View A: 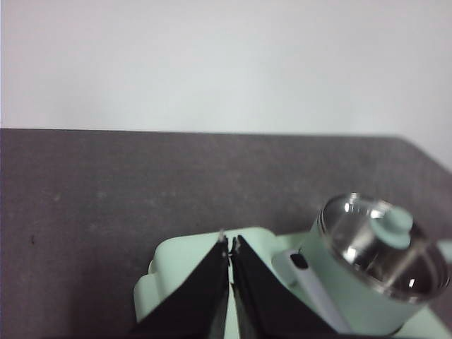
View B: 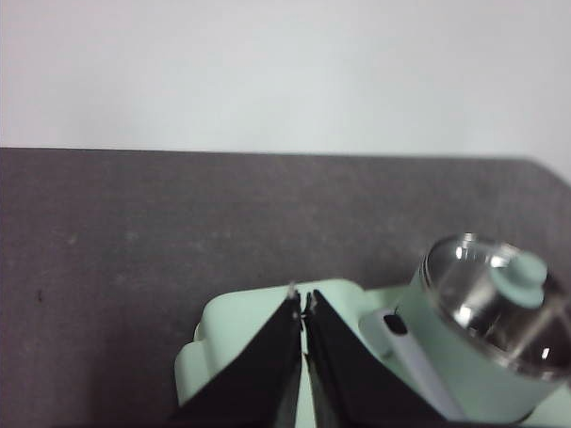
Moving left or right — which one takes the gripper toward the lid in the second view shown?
Right
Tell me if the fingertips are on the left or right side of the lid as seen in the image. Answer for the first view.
Left
